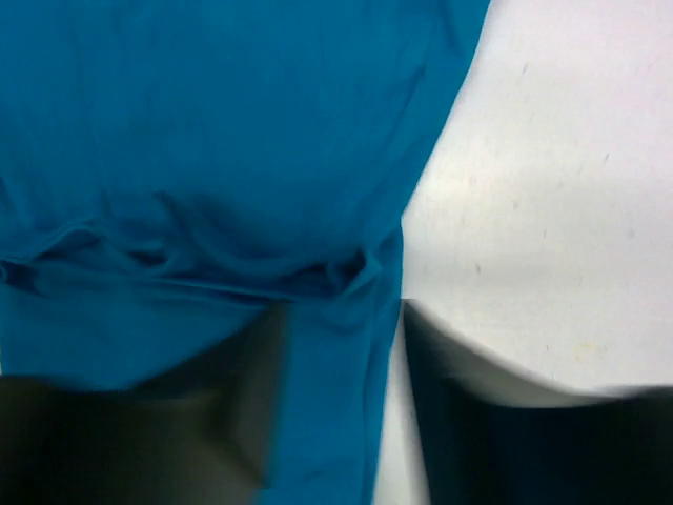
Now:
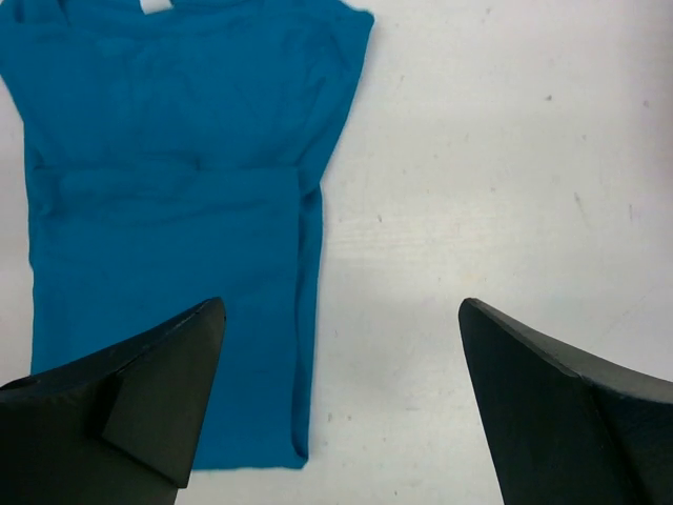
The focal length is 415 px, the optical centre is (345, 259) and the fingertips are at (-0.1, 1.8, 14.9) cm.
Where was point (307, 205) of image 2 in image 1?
[385, 255]
